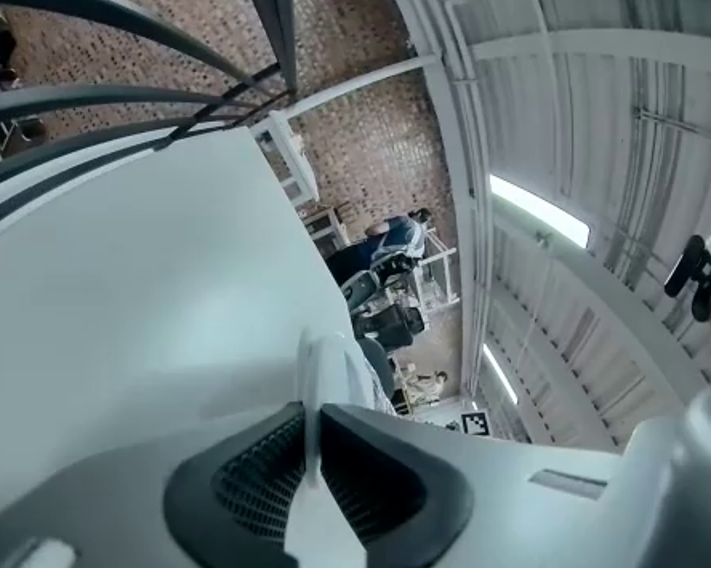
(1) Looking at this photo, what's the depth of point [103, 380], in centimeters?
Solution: 7
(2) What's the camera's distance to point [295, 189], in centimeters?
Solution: 253
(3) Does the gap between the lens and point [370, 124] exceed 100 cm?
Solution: Yes.
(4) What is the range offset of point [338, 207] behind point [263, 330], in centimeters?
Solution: 281
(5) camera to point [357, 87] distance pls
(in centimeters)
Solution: 213
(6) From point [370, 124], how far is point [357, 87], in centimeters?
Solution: 46
